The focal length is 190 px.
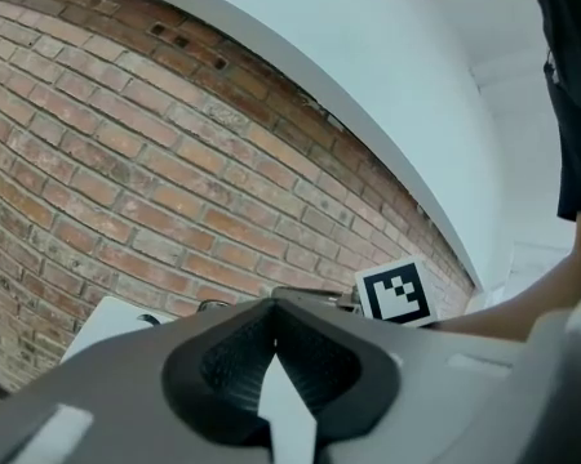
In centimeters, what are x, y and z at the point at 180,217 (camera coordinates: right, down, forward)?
(-24.0, -2.9, 38.6)

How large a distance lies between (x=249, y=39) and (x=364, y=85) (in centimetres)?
29.8

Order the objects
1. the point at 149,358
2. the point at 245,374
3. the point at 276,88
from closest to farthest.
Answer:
the point at 149,358
the point at 245,374
the point at 276,88

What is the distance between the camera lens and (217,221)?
42.7 centimetres

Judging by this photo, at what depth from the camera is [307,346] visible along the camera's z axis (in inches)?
3.39

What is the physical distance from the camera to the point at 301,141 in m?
0.489

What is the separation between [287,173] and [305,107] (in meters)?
0.200

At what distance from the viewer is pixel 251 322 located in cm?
8.9

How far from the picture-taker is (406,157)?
51.0 centimetres

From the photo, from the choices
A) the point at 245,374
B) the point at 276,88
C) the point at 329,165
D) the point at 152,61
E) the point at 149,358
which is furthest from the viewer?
the point at 329,165

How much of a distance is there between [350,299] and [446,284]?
4.751ft

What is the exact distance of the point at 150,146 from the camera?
32.7 cm

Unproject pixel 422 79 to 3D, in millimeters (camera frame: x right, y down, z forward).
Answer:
(508, -549, 522)

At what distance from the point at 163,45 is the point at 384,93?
58.0 cm

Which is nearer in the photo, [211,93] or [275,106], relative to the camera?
[211,93]

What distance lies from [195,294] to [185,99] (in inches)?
17.95

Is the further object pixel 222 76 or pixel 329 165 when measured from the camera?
pixel 329 165

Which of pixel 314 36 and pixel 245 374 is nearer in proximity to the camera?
pixel 245 374

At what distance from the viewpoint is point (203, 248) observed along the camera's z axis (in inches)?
16.62

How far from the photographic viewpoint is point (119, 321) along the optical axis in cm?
30.2

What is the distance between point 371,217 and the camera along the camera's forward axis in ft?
2.185

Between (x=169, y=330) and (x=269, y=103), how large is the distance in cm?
51.4

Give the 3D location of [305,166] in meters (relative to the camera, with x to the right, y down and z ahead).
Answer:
(0.042, -0.177, 0.510)
